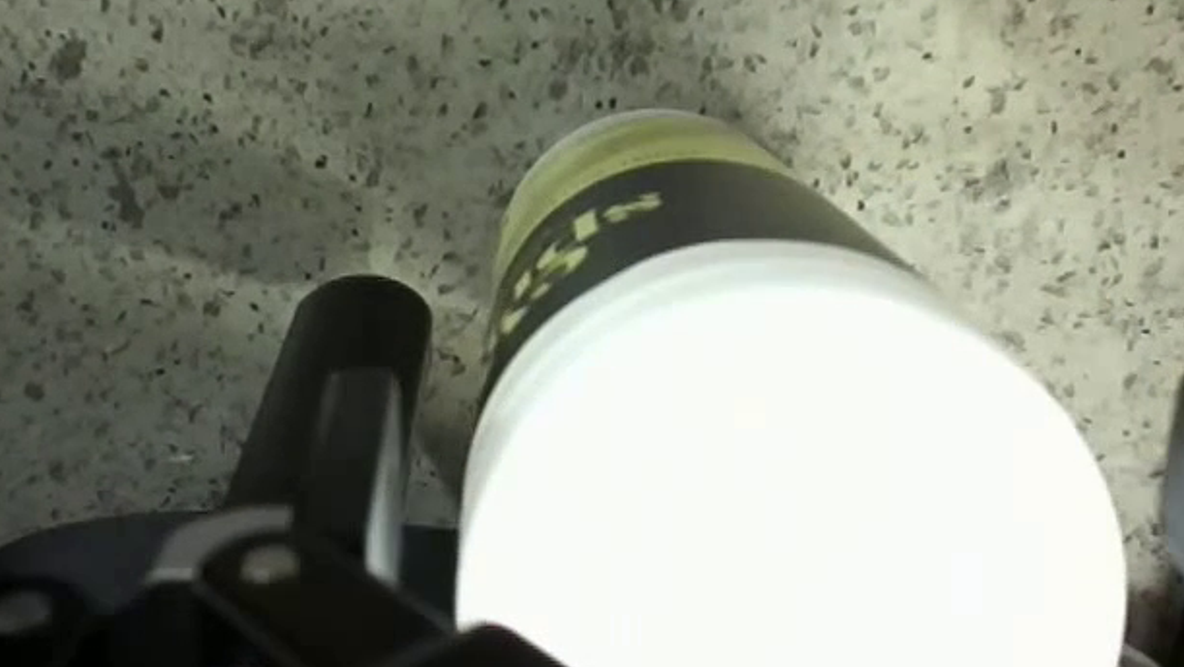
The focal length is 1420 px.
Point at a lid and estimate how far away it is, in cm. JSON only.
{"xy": [810, 505], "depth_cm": 17.8}
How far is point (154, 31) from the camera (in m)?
0.366
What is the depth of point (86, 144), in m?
0.373
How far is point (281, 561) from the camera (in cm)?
11.6
